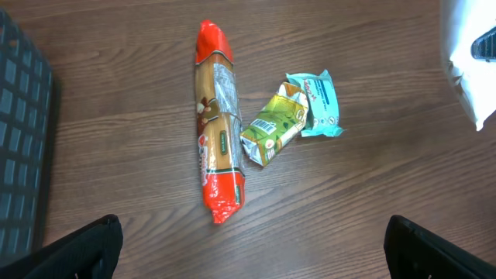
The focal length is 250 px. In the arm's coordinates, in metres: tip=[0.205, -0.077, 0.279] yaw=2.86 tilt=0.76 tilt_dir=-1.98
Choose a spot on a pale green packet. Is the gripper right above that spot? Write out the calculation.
Pale green packet: at (322, 118)
Going straight down, the gripper lands at: (225, 220)
Gap right in the image ≈ 0.144 m
Gap up in the image ≈ 0.150 m
Image right, in the arm's axes = (cos(yaw), sin(yaw)) = (cos(2.86), sin(2.86)) = (-0.961, 0.278)
Image up, in the arm's axes = (-sin(yaw), cos(yaw)) = (-0.278, -0.961)
Move = gap right × image right + gap up × image up = 0.144 × (-0.961, 0.278) + 0.150 × (-0.278, -0.961) = (-0.180, -0.104) m
Goal = tip + move = (0.205, -0.077) + (-0.180, -0.104) = (0.025, -0.181) m
Distance to move = √((-0.180)² + (-0.104)²) = 0.208 m
Lined up (within 0.02 m)? 0.208 ≥ 0.02, so no
